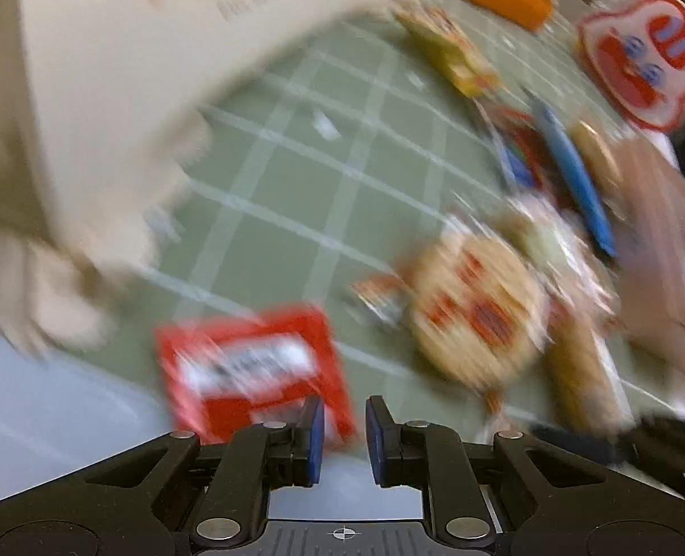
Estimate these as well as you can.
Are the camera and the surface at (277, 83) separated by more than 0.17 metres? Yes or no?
yes

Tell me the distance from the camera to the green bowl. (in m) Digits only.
green bowl not found

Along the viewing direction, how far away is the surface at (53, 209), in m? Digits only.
0.134

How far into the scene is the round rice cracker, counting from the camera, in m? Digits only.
0.196

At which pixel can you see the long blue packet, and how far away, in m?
(575, 179), 0.270 metres

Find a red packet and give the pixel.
(253, 372)

